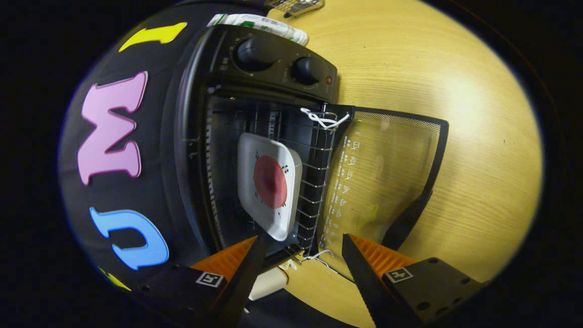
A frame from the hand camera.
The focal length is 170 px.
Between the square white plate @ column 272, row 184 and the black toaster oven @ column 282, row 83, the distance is 5.6 in.
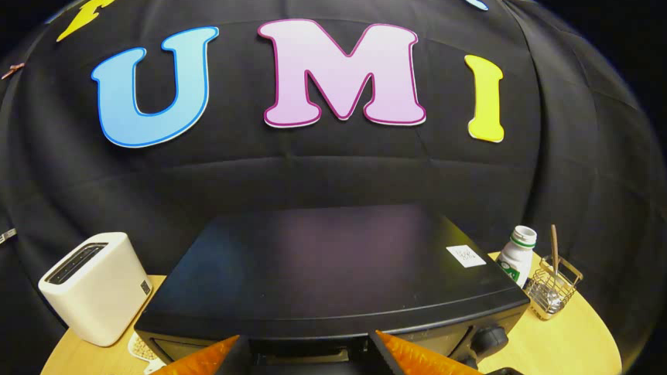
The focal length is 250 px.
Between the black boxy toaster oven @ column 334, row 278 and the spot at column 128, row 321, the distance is 16.2 in.
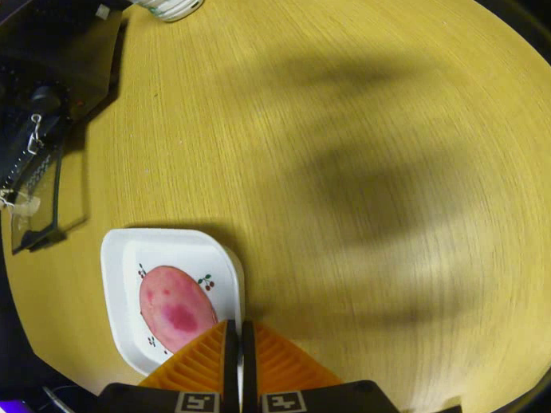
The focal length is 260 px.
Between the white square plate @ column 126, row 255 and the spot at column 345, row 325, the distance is 7.5 in.
